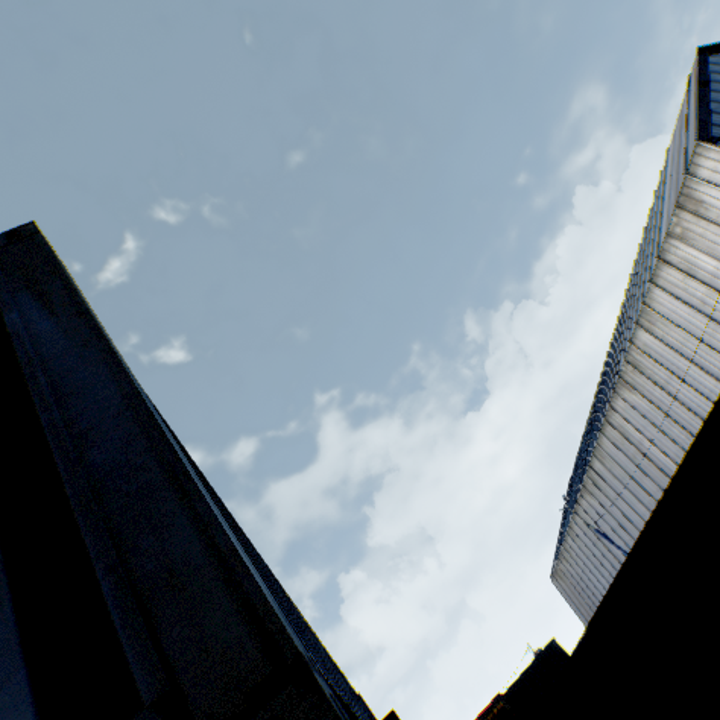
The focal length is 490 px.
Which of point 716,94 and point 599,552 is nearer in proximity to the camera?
point 716,94

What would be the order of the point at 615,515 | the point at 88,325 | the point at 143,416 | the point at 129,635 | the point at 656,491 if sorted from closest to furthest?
the point at 129,635 < the point at 143,416 < the point at 88,325 < the point at 656,491 < the point at 615,515

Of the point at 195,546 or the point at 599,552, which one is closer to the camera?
the point at 195,546

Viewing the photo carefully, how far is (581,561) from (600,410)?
1674 cm

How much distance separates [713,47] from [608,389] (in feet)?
70.7

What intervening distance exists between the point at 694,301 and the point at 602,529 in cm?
2337

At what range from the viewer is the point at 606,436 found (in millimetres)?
33528

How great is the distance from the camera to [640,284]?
95.5 ft

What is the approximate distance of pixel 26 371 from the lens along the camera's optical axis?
1855mm

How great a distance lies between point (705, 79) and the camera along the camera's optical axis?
79.5 ft

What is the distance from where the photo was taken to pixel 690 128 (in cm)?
2284

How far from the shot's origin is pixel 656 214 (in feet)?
95.2

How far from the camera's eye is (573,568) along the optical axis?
153ft

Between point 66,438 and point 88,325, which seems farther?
point 88,325

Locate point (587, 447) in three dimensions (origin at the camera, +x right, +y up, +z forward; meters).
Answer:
(20.43, -7.89, 42.84)

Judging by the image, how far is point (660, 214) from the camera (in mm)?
26533

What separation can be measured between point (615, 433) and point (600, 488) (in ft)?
21.8

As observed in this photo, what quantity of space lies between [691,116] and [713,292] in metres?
8.87

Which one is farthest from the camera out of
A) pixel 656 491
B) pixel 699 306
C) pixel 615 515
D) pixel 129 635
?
pixel 615 515

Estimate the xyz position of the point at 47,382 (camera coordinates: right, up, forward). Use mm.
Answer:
(-1108, -81, 1768)

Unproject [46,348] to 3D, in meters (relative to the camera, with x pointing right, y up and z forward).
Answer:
(-1.20, 0.04, 1.91)

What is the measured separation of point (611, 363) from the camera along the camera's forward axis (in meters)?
36.3

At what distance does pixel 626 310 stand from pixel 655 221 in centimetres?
718
